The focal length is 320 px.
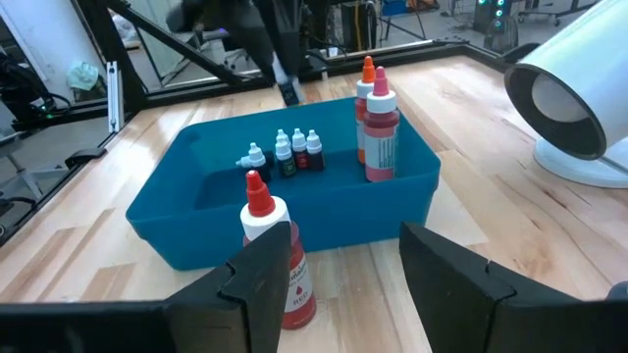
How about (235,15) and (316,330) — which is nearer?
(316,330)

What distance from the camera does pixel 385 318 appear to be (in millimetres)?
221

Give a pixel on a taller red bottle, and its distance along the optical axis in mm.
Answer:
[300,289], 206 mm

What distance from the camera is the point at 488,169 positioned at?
346 millimetres

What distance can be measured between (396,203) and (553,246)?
0.426ft

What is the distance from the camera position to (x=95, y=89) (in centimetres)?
332.3

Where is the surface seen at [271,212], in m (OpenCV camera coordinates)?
(-0.024, 0.019, 0.177)

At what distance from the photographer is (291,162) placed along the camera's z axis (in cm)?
37.6

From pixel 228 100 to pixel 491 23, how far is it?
10.444 feet

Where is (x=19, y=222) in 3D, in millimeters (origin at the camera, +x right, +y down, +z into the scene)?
(-363, 54, 388)

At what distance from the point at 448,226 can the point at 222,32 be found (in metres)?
0.273

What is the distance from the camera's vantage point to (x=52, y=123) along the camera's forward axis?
2.255 ft

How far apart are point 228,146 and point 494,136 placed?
337mm

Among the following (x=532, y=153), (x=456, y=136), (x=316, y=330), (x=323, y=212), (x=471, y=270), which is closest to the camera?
(x=471, y=270)

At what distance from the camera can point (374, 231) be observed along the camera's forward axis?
0.893ft

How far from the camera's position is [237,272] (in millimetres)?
70

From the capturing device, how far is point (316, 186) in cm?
36.5
